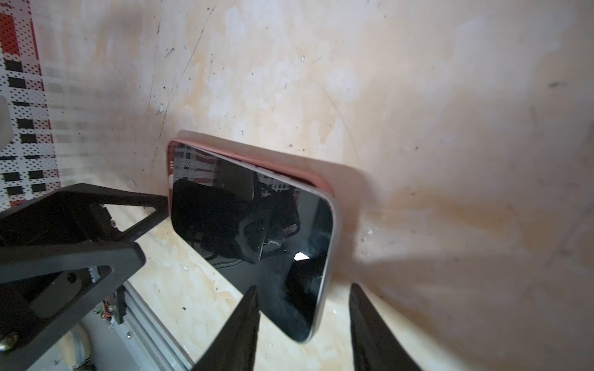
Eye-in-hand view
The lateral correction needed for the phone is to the left.
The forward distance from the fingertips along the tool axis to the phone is 3.5 centimetres.
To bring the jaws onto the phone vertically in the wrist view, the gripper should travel 1.6 centimetres up.
